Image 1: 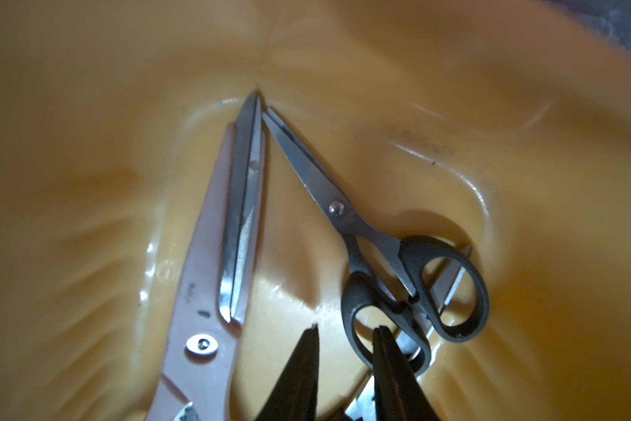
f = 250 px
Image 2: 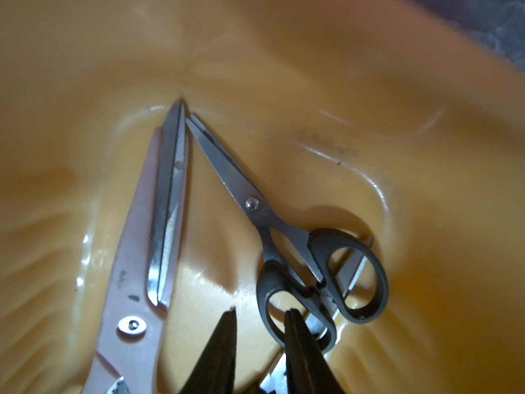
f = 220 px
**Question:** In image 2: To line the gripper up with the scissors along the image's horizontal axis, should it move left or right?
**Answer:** Left.

